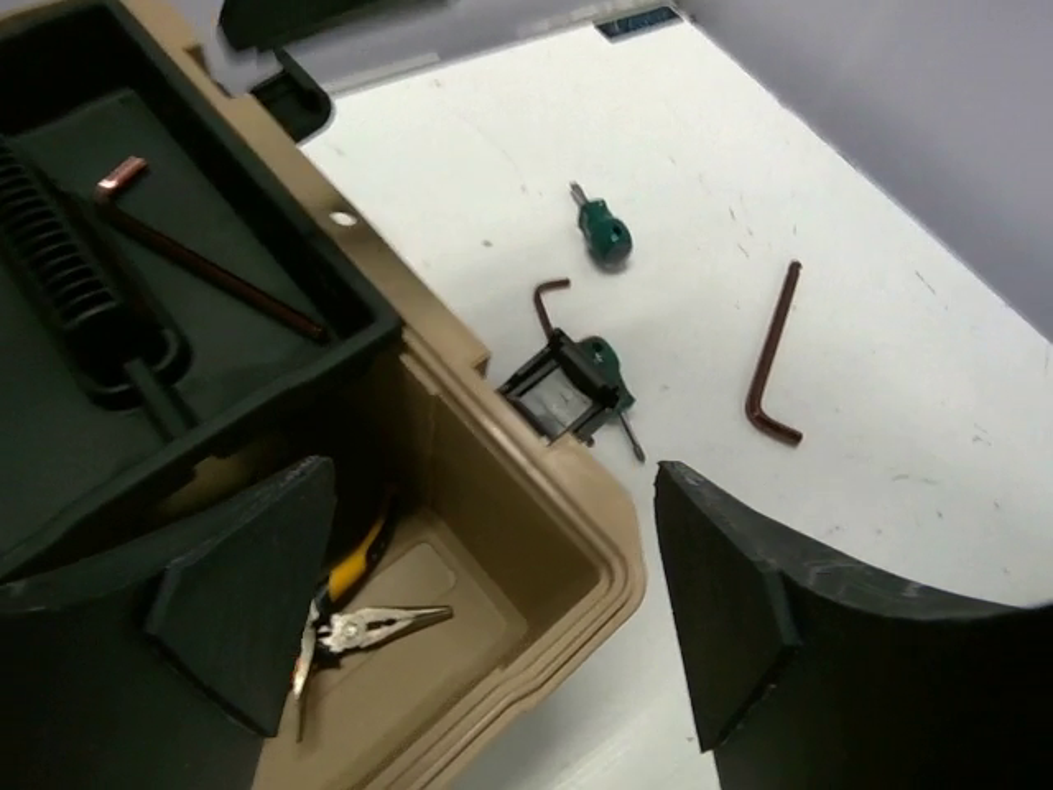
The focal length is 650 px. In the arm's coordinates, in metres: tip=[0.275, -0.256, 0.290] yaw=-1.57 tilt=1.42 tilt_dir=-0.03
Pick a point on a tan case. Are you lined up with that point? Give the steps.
Tan case: pixel (520, 539)
Going straight down, the gripper lands at: (434, 660)
Gap right in the picture ≈ 0.034 m
Gap up in the picture ≈ 0.040 m
Picture right, in the arm's axes = (cos(yaw), sin(yaw)) = (cos(-1.57), sin(-1.57)) = (0.001, -1.000)
Picture up, in the arm's axes = (-sin(yaw), cos(yaw)) = (1.000, 0.001)
Move = gap right * picture right + gap up * picture up = 0.034 * (0.001, -1.000) + 0.040 * (1.000, 0.001) = (0.040, -0.034) m
Goal = tip + move = (0.275, -0.256) + (0.040, -0.034) = (0.315, -0.290) m
Distance to move = sqrt(0.040^2 + (-0.034)^2) = 0.052 m
Lined up (within 0.02 m)? 0.052 >= 0.02, so no
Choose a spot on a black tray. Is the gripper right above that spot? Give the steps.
Black tray: pixel (92, 94)
Going straight down, the gripper lands at: (434, 660)
Gap right in the picture ≈ -0.226 m
Gap up in the picture ≈ 0.283 m
Picture right, in the arm's axes = (cos(yaw), sin(yaw)) = (cos(-1.57), sin(-1.57)) = (0.001, -1.000)
Picture up, in the arm's axes = (-sin(yaw), cos(yaw)) = (1.000, 0.001)
Move = gap right * picture right + gap up * picture up = -0.226 * (0.001, -1.000) + 0.283 * (1.000, 0.001) = (0.283, 0.226) m
Goal = tip + move = (0.275, -0.256) + (0.283, 0.226) = (0.558, -0.030) m
Distance to move = sqrt(0.283^2 + 0.226^2) = 0.362 m
Lined up (within 0.02 m)? 0.362 >= 0.02, so no
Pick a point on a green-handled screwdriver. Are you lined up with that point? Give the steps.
Green-handled screwdriver: pixel (609, 239)
Going straight down, the gripper lands at: (434, 660)
Gap right in the picture ≈ 0.118 m
Gap up in the picture ≈ 0.317 m
Picture right, in the arm's axes = (cos(yaw), sin(yaw)) = (cos(-1.57), sin(-1.57)) = (0.001, -1.000)
Picture up, in the arm's axes = (-sin(yaw), cos(yaw)) = (1.000, 0.001)
Move = gap right * picture right + gap up * picture up = 0.118 * (0.001, -1.000) + 0.317 * (1.000, 0.001) = (0.317, -0.118) m
Goal = tip + move = (0.275, -0.256) + (0.317, -0.118) = (0.592, -0.374) m
Distance to move = sqrt(0.317^2 + (-0.118)^2) = 0.338 m
Lined up (within 0.02 m)? 0.338 >= 0.02, so no
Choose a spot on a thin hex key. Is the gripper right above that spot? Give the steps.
Thin hex key: pixel (765, 423)
Going straight down, the gripper lands at: (434, 660)
Gap right in the picture ≈ 0.237 m
Gap up in the picture ≈ 0.172 m
Picture right, in the arm's axes = (cos(yaw), sin(yaw)) = (cos(-1.57), sin(-1.57)) = (0.001, -1.000)
Picture up, in the arm's axes = (-sin(yaw), cos(yaw)) = (1.000, 0.001)
Move = gap right * picture right + gap up * picture up = 0.237 * (0.001, -1.000) + 0.172 * (1.000, 0.001) = (0.172, -0.237) m
Goal = tip + move = (0.275, -0.256) + (0.172, -0.237) = (0.447, -0.493) m
Distance to move = sqrt(0.172^2 + (-0.237)^2) = 0.293 m
Lined up (within 0.02 m)? 0.293 >= 0.02, so no
